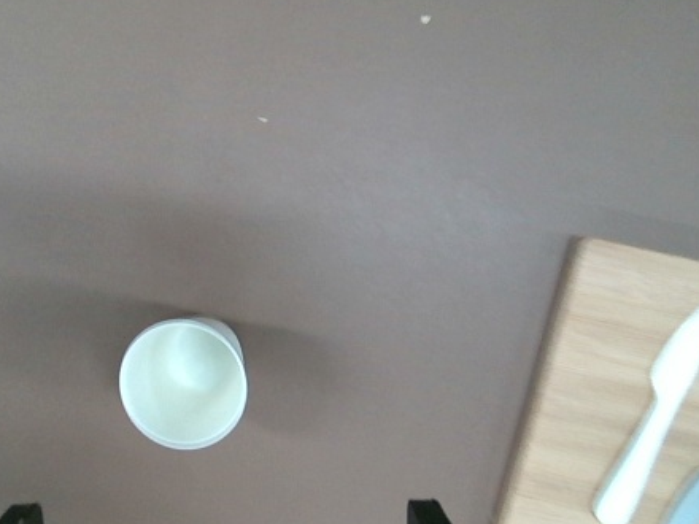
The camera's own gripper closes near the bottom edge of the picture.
Forward distance along the tool axis, fingertips to the cup near (183, 367)?
A. 119 cm
B. 27 cm
C. 56 cm
B
Check whether the cup near (183, 367) lies right of the TCP.
A. No
B. Yes
A
